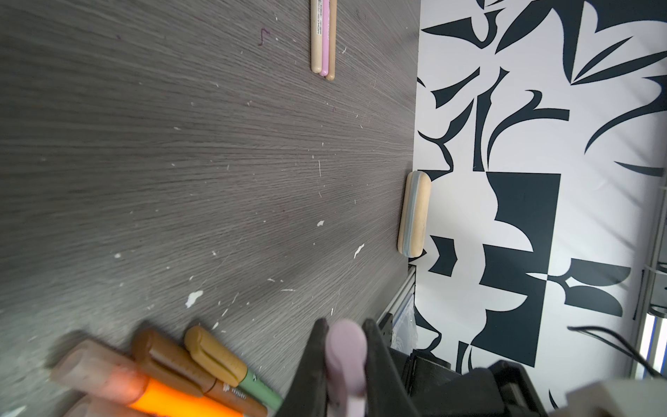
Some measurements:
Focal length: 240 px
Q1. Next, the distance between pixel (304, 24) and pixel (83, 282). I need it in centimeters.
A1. about 23.4 cm

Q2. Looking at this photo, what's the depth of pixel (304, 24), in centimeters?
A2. about 21.4 cm

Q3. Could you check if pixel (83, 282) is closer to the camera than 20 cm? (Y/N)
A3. Y

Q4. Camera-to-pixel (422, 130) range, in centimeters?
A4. about 60.2 cm

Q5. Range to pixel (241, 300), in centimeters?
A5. about 18.7 cm

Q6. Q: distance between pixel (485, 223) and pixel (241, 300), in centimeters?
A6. about 57.3 cm

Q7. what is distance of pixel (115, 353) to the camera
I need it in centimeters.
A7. about 12.1 cm

